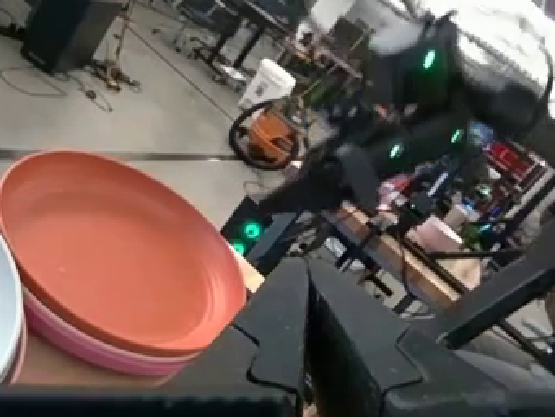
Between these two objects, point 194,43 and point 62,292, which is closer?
point 62,292

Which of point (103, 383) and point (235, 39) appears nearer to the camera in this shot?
point (103, 383)

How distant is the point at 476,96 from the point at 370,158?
0.114 m

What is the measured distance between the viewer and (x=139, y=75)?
4.375 meters

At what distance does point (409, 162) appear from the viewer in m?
0.495

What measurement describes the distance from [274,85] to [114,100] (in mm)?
1894

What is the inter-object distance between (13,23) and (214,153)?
166.1 cm

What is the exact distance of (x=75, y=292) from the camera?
353mm

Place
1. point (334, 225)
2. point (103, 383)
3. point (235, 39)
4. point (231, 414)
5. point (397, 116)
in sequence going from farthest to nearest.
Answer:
point (235, 39) → point (334, 225) → point (397, 116) → point (103, 383) → point (231, 414)

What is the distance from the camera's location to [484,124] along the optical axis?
19.69 inches

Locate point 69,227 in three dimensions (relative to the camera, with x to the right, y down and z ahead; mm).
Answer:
(-157, 14, 392)

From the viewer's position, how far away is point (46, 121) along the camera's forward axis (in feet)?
9.276

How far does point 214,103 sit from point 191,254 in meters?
4.700

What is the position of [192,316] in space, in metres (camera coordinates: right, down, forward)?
(-0.065, 0.082, 0.405)

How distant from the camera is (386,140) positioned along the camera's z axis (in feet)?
1.600

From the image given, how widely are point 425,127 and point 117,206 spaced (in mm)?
286

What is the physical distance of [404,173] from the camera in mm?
501

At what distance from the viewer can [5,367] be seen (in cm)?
23.6

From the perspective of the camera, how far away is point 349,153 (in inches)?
17.87

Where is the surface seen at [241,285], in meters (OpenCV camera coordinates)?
(-0.029, 0.061, 0.424)

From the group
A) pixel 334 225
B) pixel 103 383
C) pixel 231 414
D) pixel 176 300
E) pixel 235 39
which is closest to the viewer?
pixel 231 414

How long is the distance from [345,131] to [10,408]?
476mm

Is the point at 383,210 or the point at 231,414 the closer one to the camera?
the point at 231,414
